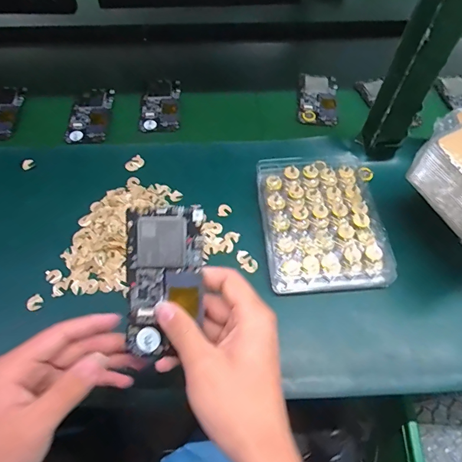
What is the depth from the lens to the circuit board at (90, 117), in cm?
58.4
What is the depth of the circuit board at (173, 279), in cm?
31.0
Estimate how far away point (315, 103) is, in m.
0.61
